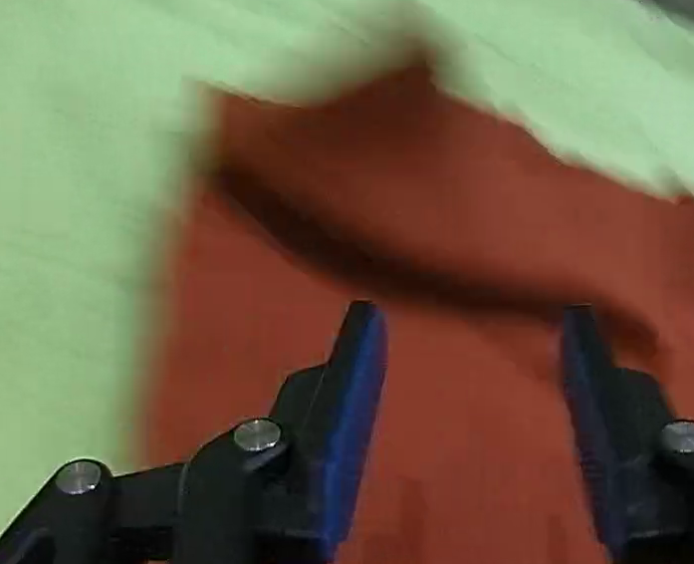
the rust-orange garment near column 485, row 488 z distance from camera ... 0.204 m.
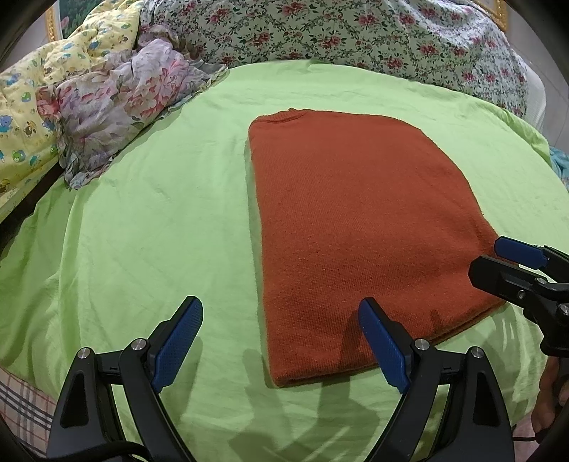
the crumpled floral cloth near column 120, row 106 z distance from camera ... 0.285 m.
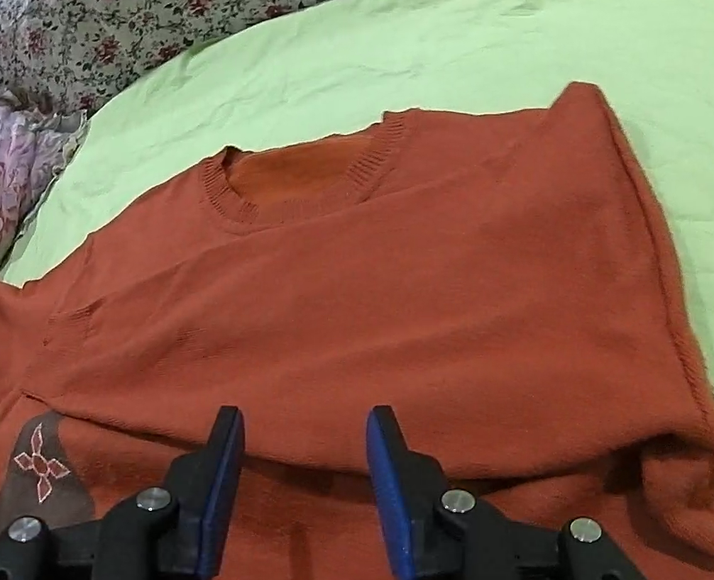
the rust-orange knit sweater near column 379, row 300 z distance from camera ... 0.201 m.
